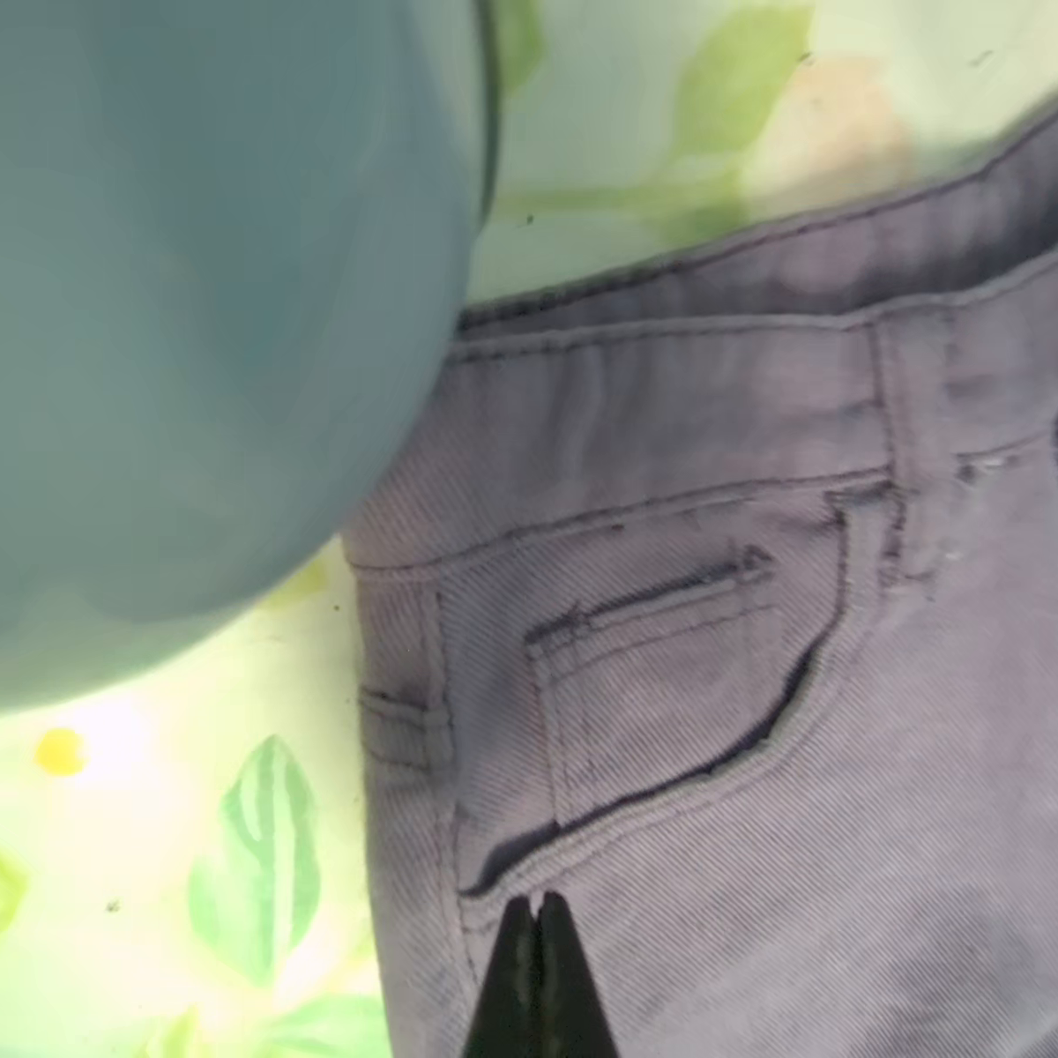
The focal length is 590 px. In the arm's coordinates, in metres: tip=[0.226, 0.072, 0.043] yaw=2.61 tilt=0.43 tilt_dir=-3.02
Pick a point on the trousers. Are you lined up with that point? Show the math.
Trousers: at (875, 538)
Spot straight below the gripper: (489, 813)
Offset right in the picture ≈ 0.086 m
Offset up in the picture ≈ 0.047 m
Picture right, in the arm's axes = (cos(yaw), sin(yaw)) = (cos(2.61), sin(2.61)) = (-0.862, 0.507)
Picture up, in the arm's axes = (-sin(yaw), cos(yaw)) = (-0.507, -0.862)
Move = offset right × picture right + offset up × picture up = 0.086 × (-0.862, 0.507) + 0.047 × (-0.507, -0.862) = (-0.098, 0.003) m
Goal = tip + move = (0.226, 0.072) + (-0.098, 0.003) = (0.128, 0.075) m
Distance to move = √((-0.098)² + 0.003²) = 0.098 m
Lined up (within 0.02 m)? 0.098 ≥ 0.02, so no
